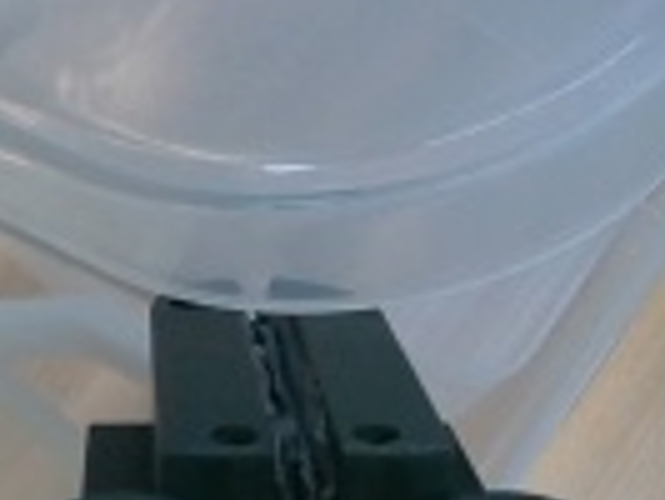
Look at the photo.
### Straight-line distance, point x=257, y=302 to point x=617, y=457? Measure in cm.
roughly 19.5 cm

### camera to point x=257, y=302 distance pls
Measure in cm.
roughly 12.1 cm

### Judging from the image, how far is point x=227, y=267 from point x=242, y=307? Measure in cm.
roughly 0.5 cm

### Estimate depth: point x=272, y=382. Measure in cm.
roughly 10.0 cm

### Point x=617, y=457 or point x=242, y=307, which one's closer?
point x=242, y=307

### Can you tell me whether point x=657, y=367 or point x=227, y=267 is closer to the camera?
point x=227, y=267

### Compute the depth of point x=282, y=467 in camera coordinates. Measure in cm.
roughly 8.8 cm

